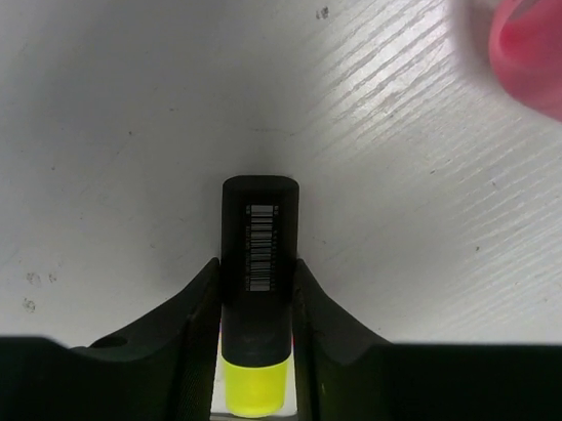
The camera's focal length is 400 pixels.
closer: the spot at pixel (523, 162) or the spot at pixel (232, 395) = the spot at pixel (523, 162)
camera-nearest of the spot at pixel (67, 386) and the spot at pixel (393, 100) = the spot at pixel (67, 386)
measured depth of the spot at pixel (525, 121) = 12.0 cm
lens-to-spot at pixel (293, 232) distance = 13.2 cm
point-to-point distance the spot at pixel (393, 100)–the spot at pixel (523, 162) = 4.7 cm
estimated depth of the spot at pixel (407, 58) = 11.3 cm
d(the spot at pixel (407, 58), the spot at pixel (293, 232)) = 6.1 cm
